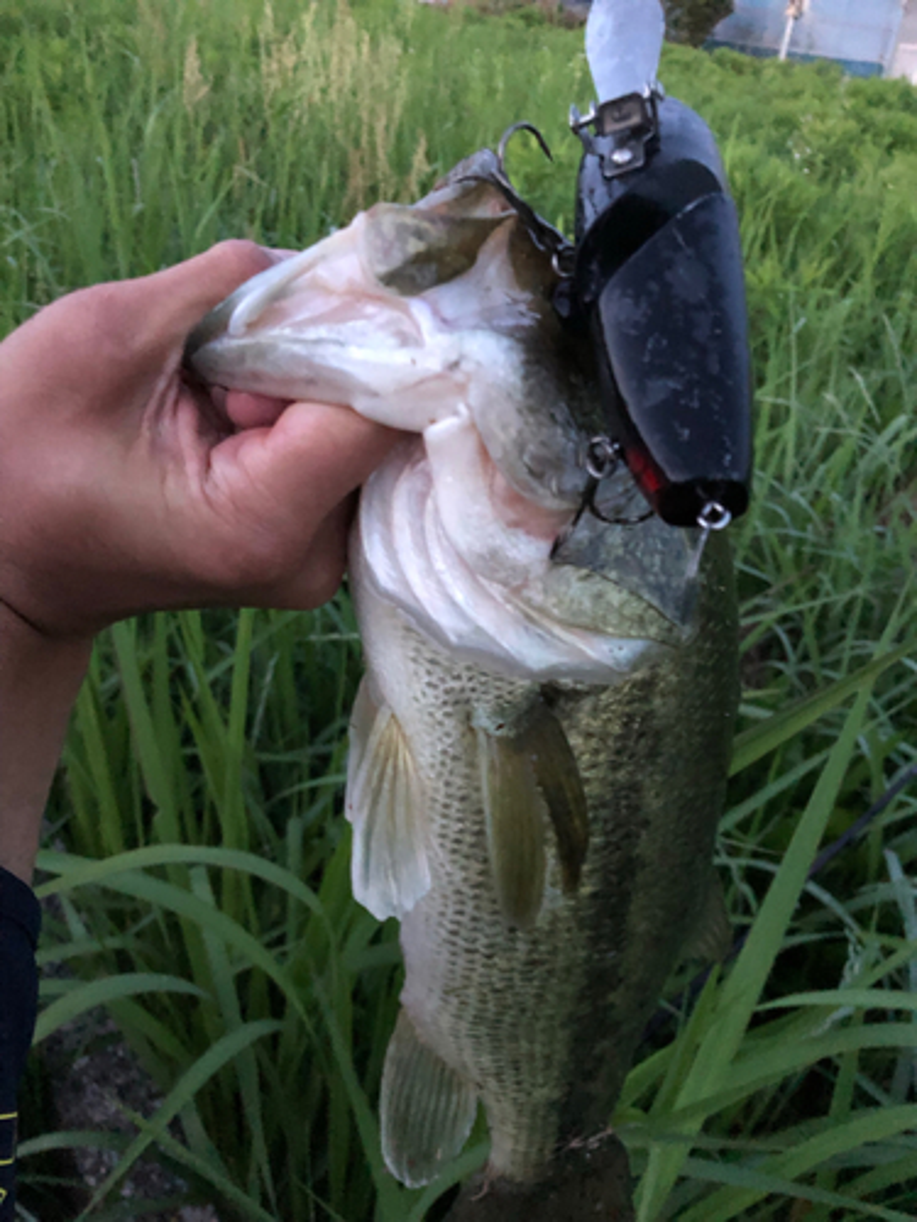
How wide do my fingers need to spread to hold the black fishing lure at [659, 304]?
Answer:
4.3 cm
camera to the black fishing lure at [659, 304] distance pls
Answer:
31.1 cm
